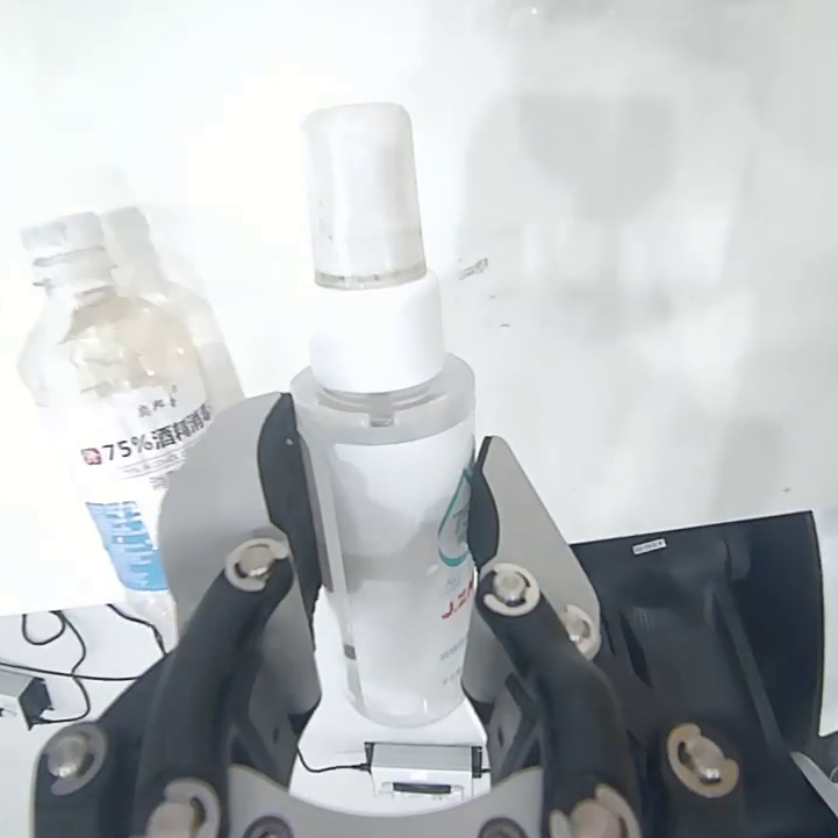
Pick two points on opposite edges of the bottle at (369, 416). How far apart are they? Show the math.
Physical size ≈ 3.5 cm
Opposite edges: (299, 429), (473, 399)
Apparent size = √((473 − 299)² + (429 − 399)²) = 177 px
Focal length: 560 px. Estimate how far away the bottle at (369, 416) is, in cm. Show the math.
Distance from the camera = focal length × physical size ÷ apparent size = 560 × 3.5 ÷ 177 = 11.1 cm
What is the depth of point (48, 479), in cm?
30.5
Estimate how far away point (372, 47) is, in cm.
19.4
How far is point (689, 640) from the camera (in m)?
0.69
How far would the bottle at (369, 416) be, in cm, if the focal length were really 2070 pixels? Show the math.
Distance from the camera = focal length × physical size ÷ apparent size = 2070 × 3.5 ÷ 177 = 40.9 cm
